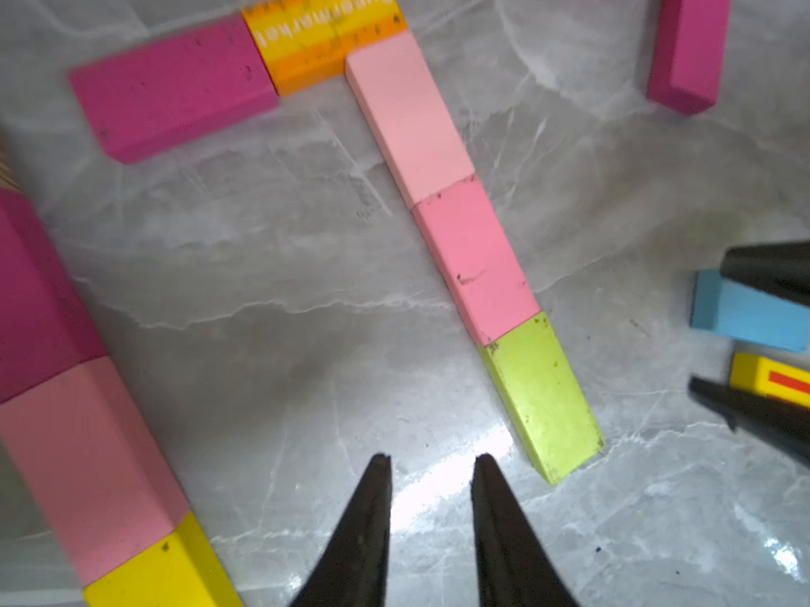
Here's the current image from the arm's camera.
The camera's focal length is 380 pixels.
the green block at <542, 395> physical width:
0.03 meters
the desk at <254, 281> range from camera:
0.15 meters
estimated depth of the orange block at <324, 26>:
0.15 meters
measured depth of the green block at <542, 395>:
0.16 meters
camera range to the magenta block at <172, 83>:
0.13 meters
